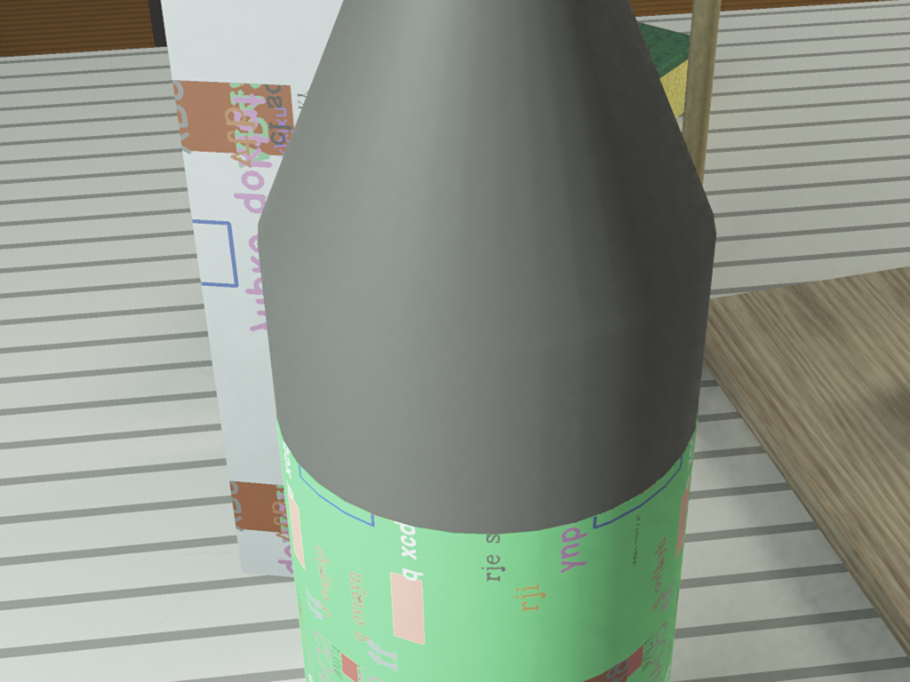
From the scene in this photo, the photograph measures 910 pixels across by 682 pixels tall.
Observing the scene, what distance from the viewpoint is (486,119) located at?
0.647 feet

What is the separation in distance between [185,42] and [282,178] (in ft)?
0.396

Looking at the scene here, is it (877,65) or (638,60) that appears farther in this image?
(877,65)

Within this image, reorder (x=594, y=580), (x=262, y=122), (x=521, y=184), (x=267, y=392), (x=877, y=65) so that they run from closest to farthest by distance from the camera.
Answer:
(x=521, y=184), (x=594, y=580), (x=262, y=122), (x=267, y=392), (x=877, y=65)

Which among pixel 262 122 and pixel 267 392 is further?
pixel 267 392

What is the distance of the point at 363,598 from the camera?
24.3cm

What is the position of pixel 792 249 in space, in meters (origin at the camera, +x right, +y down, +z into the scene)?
(0.139, -0.038, 0.579)

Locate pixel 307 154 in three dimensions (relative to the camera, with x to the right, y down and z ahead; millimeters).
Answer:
(-23, -28, 215)

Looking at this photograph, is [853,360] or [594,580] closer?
[594,580]

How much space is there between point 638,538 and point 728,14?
59.8cm

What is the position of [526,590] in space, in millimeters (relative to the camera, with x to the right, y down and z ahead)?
(12, 41, 233)

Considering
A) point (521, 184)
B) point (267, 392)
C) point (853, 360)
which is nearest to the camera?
point (521, 184)

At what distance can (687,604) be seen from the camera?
1.368ft

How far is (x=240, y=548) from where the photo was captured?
0.423 metres

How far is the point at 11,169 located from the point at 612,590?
48.2 centimetres

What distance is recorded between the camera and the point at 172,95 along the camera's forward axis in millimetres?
709

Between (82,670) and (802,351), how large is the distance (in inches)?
10.50

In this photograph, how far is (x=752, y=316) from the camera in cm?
52.0

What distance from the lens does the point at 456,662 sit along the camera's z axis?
242mm

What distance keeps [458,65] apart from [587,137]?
2.1cm

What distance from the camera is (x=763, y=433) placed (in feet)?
1.545

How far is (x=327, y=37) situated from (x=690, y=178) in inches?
5.09

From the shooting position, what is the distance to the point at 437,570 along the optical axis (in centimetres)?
23.1
